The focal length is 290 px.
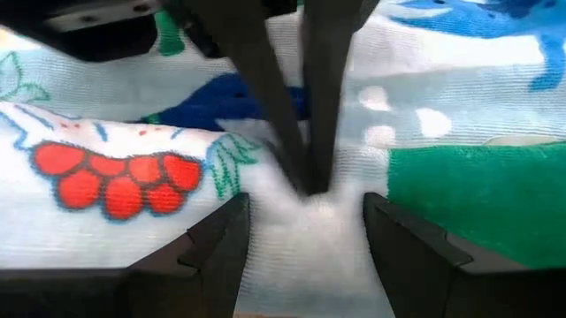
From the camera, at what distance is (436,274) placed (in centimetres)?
6.3

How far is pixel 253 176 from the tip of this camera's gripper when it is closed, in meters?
0.025

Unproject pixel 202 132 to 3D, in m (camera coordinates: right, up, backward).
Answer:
(-0.033, 0.011, -0.119)

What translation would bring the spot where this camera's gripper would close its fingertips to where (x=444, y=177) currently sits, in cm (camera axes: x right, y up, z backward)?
(5.2, 1.2, -0.1)

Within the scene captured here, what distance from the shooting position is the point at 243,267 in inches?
3.63

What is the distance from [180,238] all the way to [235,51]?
57 mm

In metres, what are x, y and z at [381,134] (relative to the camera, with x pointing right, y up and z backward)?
(0.041, 0.011, -0.120)

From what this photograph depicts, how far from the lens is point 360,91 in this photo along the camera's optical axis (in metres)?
0.130

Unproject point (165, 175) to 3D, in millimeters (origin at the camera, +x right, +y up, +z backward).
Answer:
(-44, -6, -108)

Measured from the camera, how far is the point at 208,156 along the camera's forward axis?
0.365 ft

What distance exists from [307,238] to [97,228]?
0.075 meters

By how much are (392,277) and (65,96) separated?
0.504 ft

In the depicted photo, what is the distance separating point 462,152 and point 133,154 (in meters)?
0.131

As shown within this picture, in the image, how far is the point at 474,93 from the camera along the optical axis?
128mm

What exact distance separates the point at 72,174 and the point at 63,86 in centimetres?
5.2

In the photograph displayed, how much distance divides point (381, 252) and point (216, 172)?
0.064m

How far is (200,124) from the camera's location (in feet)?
0.416

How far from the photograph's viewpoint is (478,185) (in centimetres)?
10.9

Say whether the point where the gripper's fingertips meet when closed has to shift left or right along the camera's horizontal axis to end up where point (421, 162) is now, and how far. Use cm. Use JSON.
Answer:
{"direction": "right", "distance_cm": 4.4}

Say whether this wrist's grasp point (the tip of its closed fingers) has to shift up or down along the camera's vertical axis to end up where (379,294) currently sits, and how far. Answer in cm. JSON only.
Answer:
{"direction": "down", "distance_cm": 2.9}

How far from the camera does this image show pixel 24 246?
0.316 ft

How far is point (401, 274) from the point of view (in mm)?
78
